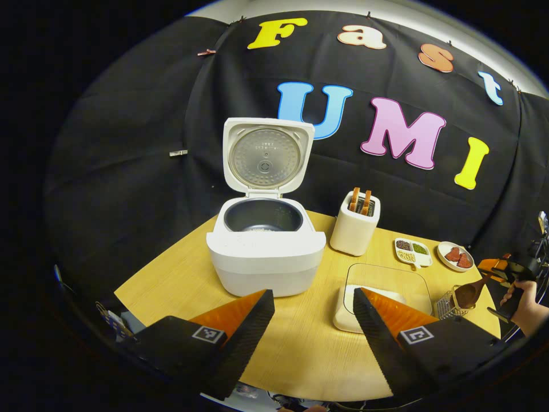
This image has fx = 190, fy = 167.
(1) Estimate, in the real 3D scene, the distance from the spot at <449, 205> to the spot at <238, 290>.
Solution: 95 centimetres
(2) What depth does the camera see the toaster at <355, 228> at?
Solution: 49 centimetres
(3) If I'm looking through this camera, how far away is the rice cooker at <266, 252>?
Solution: 30 centimetres
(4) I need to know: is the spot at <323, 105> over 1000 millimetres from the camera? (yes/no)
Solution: No
